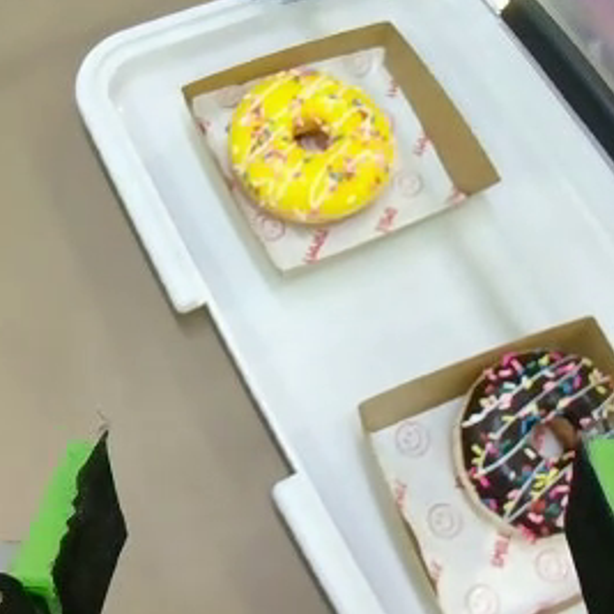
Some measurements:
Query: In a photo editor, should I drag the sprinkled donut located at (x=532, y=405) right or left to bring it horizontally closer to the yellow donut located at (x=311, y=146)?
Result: left
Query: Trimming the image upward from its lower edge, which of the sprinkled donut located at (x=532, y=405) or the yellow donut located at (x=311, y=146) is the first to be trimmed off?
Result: the sprinkled donut
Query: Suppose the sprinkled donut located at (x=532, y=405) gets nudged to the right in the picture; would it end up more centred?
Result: no
